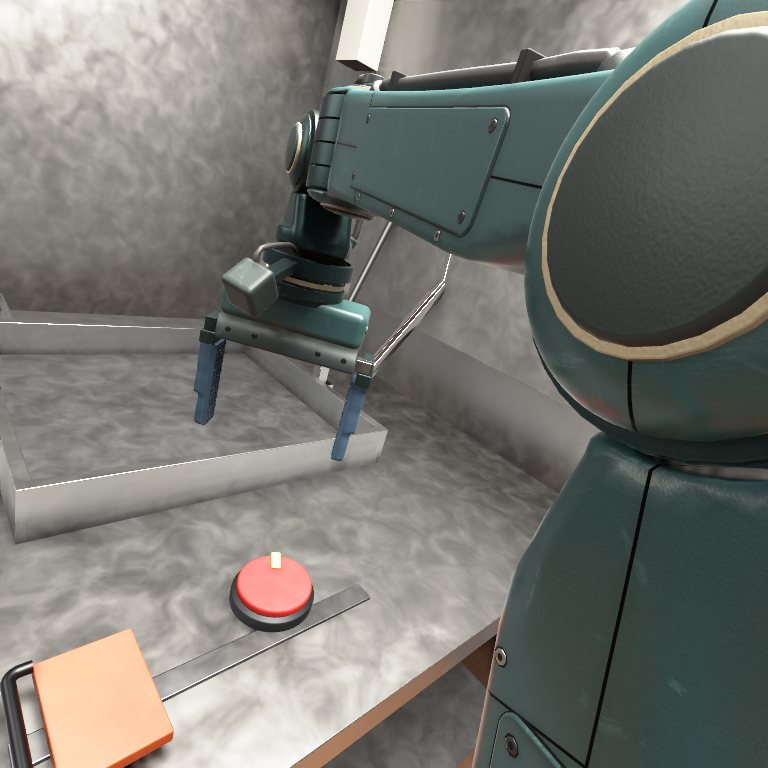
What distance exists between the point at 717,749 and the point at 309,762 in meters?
0.566

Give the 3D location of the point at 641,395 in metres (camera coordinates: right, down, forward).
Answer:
(0.039, 0.002, 0.072)

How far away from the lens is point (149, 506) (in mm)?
734

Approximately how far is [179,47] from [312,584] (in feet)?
5.936

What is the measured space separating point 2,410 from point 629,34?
5.092 ft

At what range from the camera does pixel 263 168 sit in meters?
1.991

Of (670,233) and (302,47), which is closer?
(670,233)

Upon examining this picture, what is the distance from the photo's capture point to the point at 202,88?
172.2 cm

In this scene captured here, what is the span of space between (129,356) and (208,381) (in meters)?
0.970

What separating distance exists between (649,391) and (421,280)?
1485 millimetres

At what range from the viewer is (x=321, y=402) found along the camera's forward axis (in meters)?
1.194

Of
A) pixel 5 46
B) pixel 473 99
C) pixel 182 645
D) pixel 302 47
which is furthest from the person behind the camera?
pixel 302 47

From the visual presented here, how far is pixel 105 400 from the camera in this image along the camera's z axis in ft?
3.263

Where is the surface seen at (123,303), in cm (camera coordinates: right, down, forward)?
(-101.3, -31.3, 185.8)

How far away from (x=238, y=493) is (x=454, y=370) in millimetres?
930

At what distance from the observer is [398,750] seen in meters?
1.081

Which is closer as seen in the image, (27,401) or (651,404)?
(651,404)

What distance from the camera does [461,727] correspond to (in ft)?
3.845

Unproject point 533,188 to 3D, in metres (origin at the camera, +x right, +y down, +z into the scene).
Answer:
(0.037, -0.048, 0.118)

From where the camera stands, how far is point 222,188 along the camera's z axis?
1917 millimetres

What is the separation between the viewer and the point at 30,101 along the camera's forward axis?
1440 millimetres

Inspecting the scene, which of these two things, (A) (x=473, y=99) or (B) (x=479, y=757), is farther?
(A) (x=473, y=99)

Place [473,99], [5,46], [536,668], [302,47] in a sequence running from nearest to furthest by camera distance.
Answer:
[536,668]
[473,99]
[5,46]
[302,47]
